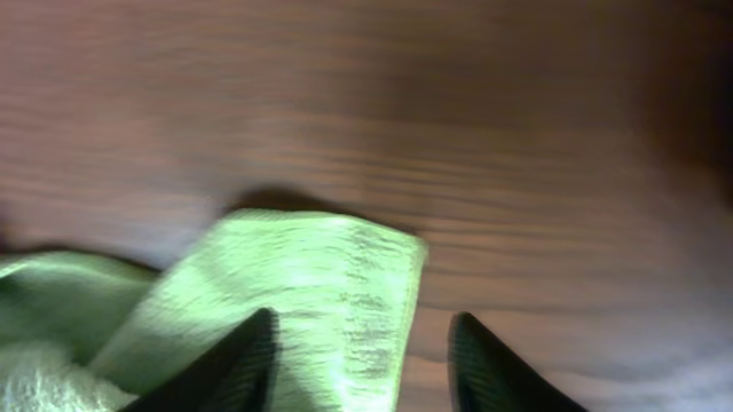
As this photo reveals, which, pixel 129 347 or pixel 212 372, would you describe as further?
pixel 129 347

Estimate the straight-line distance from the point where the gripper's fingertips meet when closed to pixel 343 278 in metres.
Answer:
0.067

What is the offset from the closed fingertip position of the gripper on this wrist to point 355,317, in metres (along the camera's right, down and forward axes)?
(-0.003, 0.015, 0.068)

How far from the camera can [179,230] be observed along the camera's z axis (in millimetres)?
155

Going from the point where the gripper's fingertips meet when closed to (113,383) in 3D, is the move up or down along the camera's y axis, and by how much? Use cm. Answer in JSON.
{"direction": "down", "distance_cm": 3.9}

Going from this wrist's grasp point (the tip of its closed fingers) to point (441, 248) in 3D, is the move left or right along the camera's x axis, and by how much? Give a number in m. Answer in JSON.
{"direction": "right", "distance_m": 0.035}

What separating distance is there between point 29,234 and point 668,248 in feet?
0.925

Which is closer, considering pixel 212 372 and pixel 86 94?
pixel 212 372

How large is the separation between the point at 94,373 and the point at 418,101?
175 mm

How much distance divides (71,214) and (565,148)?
0.692 ft

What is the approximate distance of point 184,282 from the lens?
0.149 meters

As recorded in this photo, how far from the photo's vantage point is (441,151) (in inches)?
6.28

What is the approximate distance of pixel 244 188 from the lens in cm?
15.5

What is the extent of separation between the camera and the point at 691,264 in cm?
17.7

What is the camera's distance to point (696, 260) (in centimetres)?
17.7

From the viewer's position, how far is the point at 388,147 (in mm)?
157

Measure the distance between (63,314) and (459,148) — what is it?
180 mm

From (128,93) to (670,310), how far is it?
0.263 metres

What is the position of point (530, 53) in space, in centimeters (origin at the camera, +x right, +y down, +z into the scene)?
(7.1, -6.4, 15.7)

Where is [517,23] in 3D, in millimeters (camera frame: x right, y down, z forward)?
(65, -76, 155)

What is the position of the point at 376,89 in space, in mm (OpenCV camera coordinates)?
(5, -48, 154)

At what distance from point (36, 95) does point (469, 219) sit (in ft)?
0.597

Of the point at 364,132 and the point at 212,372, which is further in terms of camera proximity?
the point at 364,132

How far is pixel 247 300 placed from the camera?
0.151 metres

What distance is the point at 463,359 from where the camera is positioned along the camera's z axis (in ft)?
0.274
